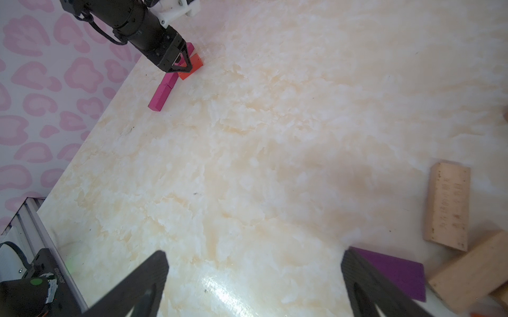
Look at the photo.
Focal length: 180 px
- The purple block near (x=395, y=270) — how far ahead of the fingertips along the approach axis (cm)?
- Approximately 4.4cm.
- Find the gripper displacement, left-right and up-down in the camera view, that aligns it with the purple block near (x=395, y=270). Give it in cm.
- 13.5cm to the right, 7.4cm down.
